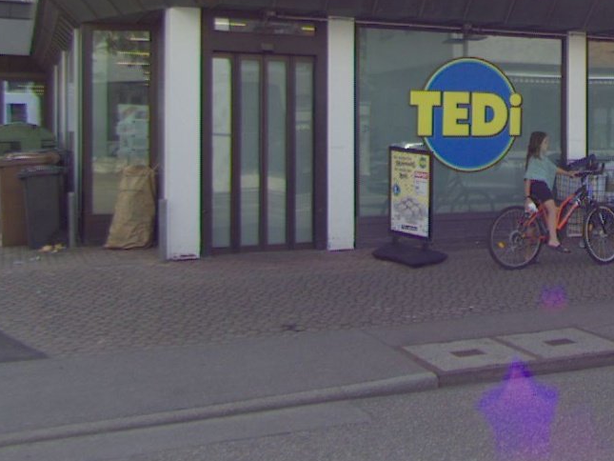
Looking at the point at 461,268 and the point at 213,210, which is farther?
the point at 213,210

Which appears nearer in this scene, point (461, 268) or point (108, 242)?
point (461, 268)

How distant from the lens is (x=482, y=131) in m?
11.3

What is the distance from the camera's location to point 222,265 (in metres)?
9.69

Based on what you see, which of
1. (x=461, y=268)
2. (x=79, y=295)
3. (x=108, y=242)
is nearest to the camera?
(x=79, y=295)

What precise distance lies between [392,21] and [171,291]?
13.3 feet

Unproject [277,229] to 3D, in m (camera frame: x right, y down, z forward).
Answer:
(-0.29, -0.02, 10.80)

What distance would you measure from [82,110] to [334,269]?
4104mm

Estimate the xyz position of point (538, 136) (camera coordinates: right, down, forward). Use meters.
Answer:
(2.42, -0.93, 9.72)

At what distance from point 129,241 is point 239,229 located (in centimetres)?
143

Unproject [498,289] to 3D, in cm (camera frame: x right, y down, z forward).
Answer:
(172, 53, 848)

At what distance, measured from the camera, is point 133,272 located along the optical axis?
9445 millimetres

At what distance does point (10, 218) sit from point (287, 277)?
4.54 m

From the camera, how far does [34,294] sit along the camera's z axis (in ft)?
28.6

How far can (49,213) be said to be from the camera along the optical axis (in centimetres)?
1193

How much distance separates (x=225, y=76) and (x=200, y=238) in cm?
167

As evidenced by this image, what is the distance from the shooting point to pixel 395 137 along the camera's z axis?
10944 mm

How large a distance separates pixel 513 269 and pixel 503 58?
309 centimetres

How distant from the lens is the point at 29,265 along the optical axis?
9.94m

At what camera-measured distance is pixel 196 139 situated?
10.4 metres

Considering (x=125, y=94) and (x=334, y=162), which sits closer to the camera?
(x=334, y=162)

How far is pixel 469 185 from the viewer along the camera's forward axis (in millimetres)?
11298

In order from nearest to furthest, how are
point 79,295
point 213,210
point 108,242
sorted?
point 79,295 → point 213,210 → point 108,242
